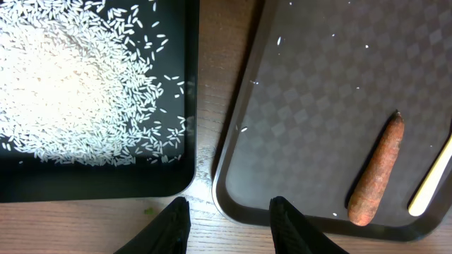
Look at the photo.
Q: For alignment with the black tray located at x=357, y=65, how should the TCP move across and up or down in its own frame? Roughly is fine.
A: right 0.13 m, then up 0.03 m
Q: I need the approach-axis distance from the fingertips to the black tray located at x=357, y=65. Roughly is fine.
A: 0.15 m
